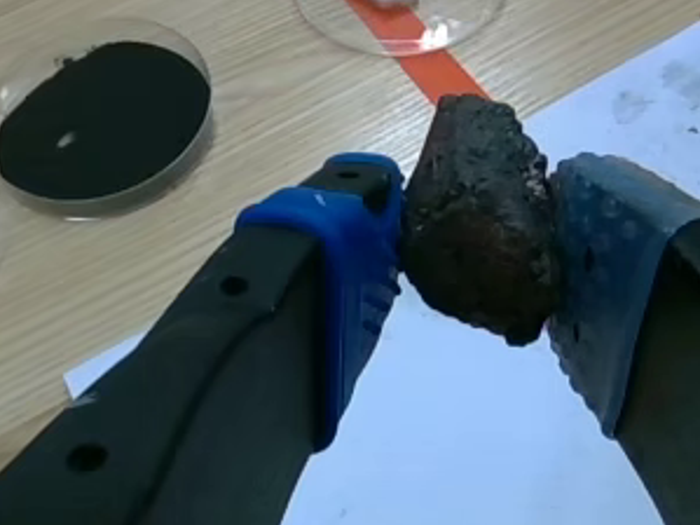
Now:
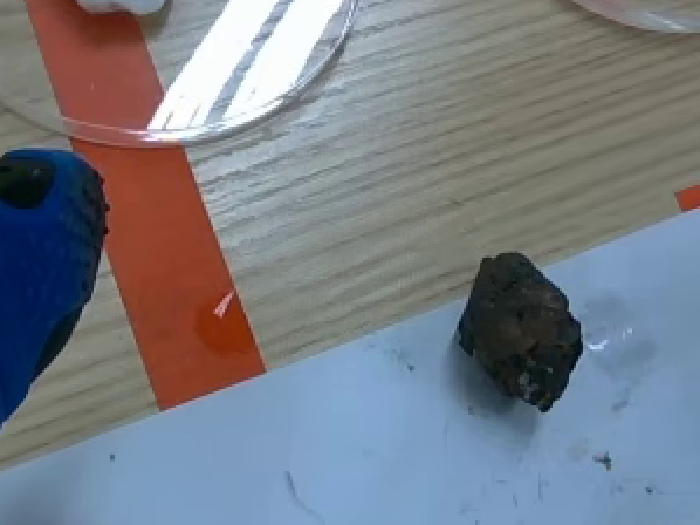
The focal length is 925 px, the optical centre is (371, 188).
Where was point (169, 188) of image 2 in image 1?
[445, 65]
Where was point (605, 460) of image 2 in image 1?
[693, 130]
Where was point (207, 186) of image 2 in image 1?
[461, 61]
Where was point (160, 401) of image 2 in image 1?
hidden
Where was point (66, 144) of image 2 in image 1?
[391, 58]
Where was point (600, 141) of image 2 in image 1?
[650, 2]
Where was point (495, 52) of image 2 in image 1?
out of view
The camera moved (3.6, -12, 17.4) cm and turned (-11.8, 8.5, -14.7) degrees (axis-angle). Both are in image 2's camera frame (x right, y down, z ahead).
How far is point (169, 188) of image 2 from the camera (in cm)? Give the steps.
Match in image 1: (445, 65)
Lens distortion: small
Corrected for the turn = (445, 65) rotated by (11.8, -8.5, 14.7) degrees = (364, -128)
Disparity in y = -128 − 188 = -316 px
Pixels from centre = -128 − 188 = -316 px
Depth = (focal length × move down − pixels from centre × move ahead) ÷ disparity = (925 × (-12) − (-316) × 17.4) ÷ (-316) = (-11100 − (-5498.4)) ÷ (-316) = -5601.6 ÷ (-316) = 17.7 cm
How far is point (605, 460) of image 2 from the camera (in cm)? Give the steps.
Match in image 1: (693, 130)
Lens distortion: small
Corrected for the turn = (693, 130) rotated by (11.8, -8.5, 14.7) degrees = (581, 8)
Disparity in y = 8 − 460 = -452 px
Pixels from centre = 8 − 188 = -180 px
Depth = (focal length × move down − pixels from centre × move ahead) ÷ disparity = (925 × (-12) − (-180) × 17.4) ÷ (-452) = (-11100 − (-3132)) ÷ (-452) = -7968 ÷ (-452) = 17.6 cm
